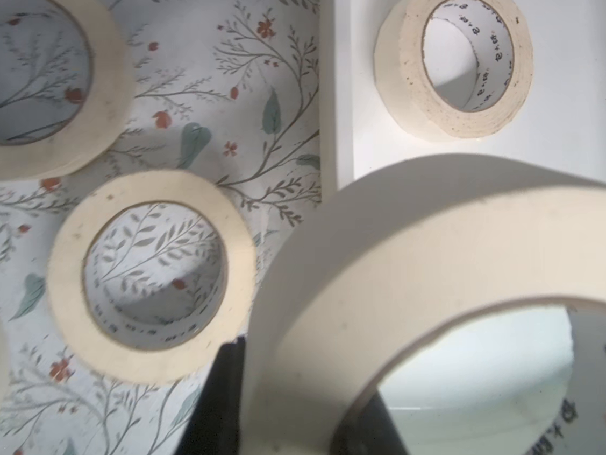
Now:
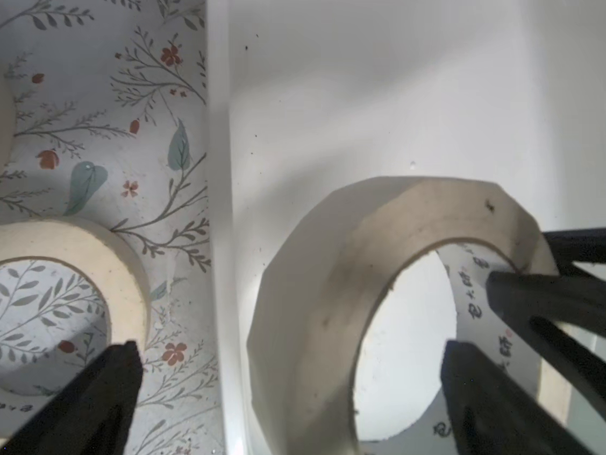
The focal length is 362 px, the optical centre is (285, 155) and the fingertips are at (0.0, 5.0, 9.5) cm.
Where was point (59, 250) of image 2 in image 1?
[187, 196]
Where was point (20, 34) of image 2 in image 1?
[138, 6]
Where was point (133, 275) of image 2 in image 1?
[243, 222]
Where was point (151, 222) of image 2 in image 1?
[248, 179]
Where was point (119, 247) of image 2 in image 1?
[227, 198]
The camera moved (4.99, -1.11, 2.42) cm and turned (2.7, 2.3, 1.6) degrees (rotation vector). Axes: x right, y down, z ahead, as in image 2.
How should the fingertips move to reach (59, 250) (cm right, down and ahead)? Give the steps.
Match in image 1: (187, 196)
Lens distortion: small
With the camera's turn undone = (187, 196) rotated by (-2.7, -2.3, -1.6) degrees = (172, 217)
Parallax in x = 172 − 59 = 113 px
Pixels from centre = 172 − 285 = -113 px
Depth = (focal length × move right − pixels from centre × move ahead) / parallax = (362 × 4.99 − (-113) × 2.42) / 113 = (1806.38 − (-273.46)) / 113 = 2079.84 / 113 = 18.4 cm
Right of the camera ≈ -11.5 cm
Down from the camera ≈ 4.5 cm
Offset = (right, down, depth) − fingertips = (-11.5, 4.5, 18.4) − (0.0, 5.0, 9.5) = (-11.5, -0.5, 8.9) cm
If I closed now, would that point be between the fingertips? no
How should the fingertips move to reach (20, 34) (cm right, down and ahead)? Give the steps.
Match in image 1: (138, 6)
Lens distortion: small
With the camera's turn undone = (138, 6) rotated by (-2.7, -2.3, -1.6) degrees = (120, 28)
Parallax in x = 120 − 20 = 100 px
Pixels from centre = 120 − 285 = -165 px
Depth = (focal length × move right − pixels from centre × move ahead) / parallax = (362 × 4.99 − (-165) × 2.42) / 100 = (1806.38 − (-399.3)) / 100 = 2205.68 / 100 = 22.1 cm
Right of the camera ≈ -16.2 cm
Down from the camera ≈ -6.9 cm
Offset = (right, down, depth) − fingertips = (-16.2, -6.9, 22.1) − (0.0, 5.0, 9.5) = (-16.2, -11.9, 12.6) cm
If I closed now, would that point be between the fingertips? no
